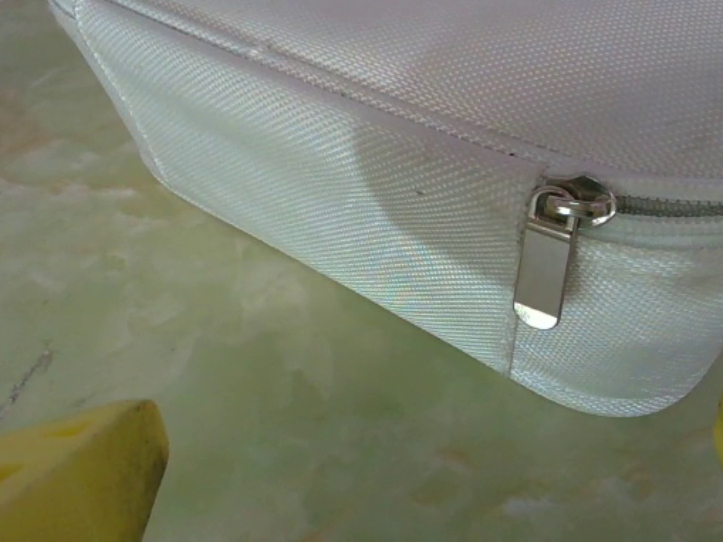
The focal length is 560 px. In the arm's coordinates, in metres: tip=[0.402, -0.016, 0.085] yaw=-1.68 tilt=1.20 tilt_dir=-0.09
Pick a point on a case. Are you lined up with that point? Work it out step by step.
Case: at (466, 46)
Spot straight below the gripper: (453, 532)
Error right in the picture ≈ 0.010 m
Error up in the picture ≈ 0.081 m
Picture right, in the arm's axes = (cos(yaw), sin(yaw)) = (cos(-1.68), sin(-1.68)) = (-0.109, -0.994)
Picture up, in the arm's axes = (-sin(yaw), cos(yaw)) = (0.994, -0.109)
Move = error right × picture right + error up × picture up = 0.010 × (-0.109, -0.994) + 0.081 × (0.994, -0.109) = (0.079, -0.019) m
Target = tip + move = (0.402, -0.016) + (0.079, -0.019) = (0.481, -0.035) m
Length of the move = √(0.079² + (-0.019)²) = 0.081 m
Lined up (within 0.02 m)? 0.081 ≥ 0.02, so no
